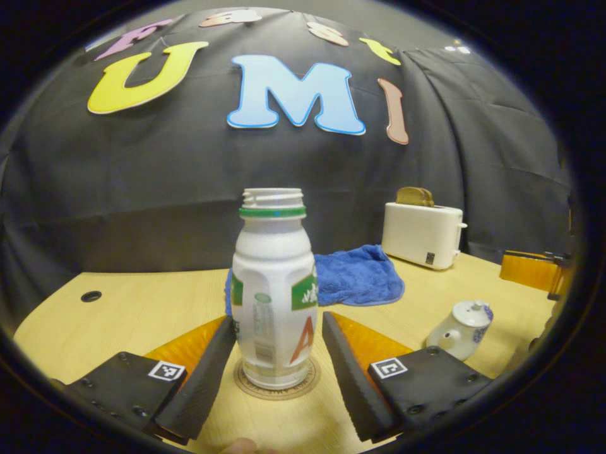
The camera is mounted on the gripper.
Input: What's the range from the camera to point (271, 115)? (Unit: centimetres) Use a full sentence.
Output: The distance from the camera to point (271, 115) is 33.4 cm.
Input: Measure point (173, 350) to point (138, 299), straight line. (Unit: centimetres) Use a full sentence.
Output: Between point (173, 350) and point (138, 299), the distance is 25.4 cm.
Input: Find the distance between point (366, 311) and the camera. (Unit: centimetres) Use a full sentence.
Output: From the lens, point (366, 311) is about 24.8 cm away.
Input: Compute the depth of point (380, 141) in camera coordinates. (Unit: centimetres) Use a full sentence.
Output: From the viewpoint of this photo, point (380, 141) is 46.2 cm away.
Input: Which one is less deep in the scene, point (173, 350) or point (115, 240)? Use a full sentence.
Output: Of point (115, 240) and point (173, 350), the one nearer the lens is point (173, 350).
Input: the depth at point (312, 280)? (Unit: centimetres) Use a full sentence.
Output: The distance between the lens and point (312, 280) is 9.9 cm.
